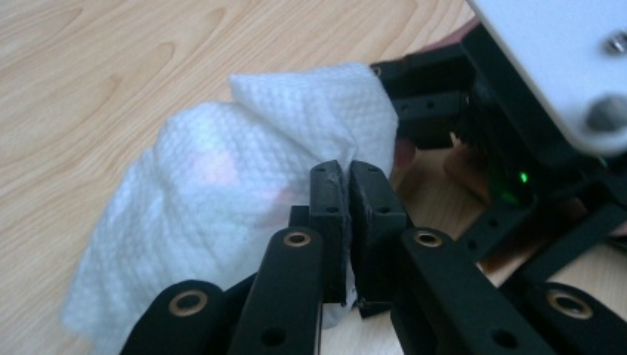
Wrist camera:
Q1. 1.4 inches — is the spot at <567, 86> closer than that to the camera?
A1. no

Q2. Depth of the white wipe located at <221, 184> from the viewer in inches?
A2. about 4.3 inches

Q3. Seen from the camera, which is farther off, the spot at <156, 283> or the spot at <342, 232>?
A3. the spot at <156, 283>

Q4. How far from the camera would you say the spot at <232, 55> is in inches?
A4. about 8.5 inches

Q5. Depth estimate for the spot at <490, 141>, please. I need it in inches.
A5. about 4.6 inches

